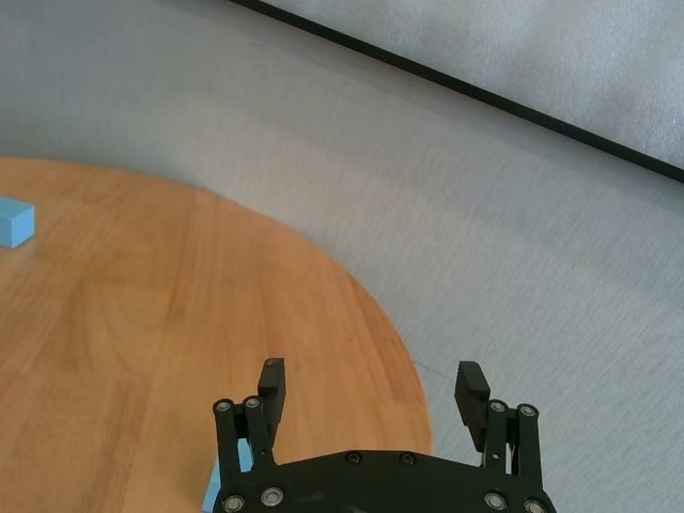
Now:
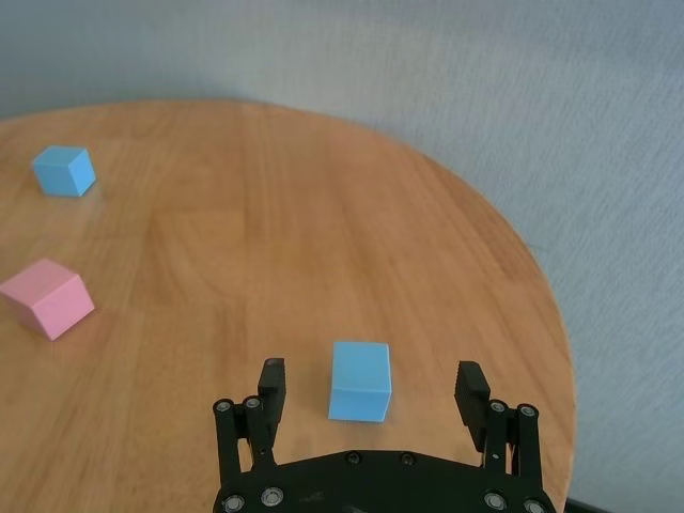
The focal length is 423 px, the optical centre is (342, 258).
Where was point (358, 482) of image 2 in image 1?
on the gripper
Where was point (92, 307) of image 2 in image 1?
out of view
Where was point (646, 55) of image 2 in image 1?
[529, 232]
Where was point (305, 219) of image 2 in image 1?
[226, 312]
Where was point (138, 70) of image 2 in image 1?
[106, 138]
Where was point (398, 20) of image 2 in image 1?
[345, 159]
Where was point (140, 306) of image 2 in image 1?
[43, 369]
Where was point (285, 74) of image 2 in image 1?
[242, 176]
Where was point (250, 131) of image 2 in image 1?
[197, 219]
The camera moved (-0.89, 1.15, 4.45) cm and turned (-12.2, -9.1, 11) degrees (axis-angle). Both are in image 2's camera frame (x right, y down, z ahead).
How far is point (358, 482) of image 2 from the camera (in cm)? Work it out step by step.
Same point in image 1: it moves with the camera, so can't triangulate
Estimated depth ≈ 9.9 cm
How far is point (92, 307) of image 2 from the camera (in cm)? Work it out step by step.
Same point in image 1: out of view, so can't triangulate
Estimated depth ≈ 26.2 cm
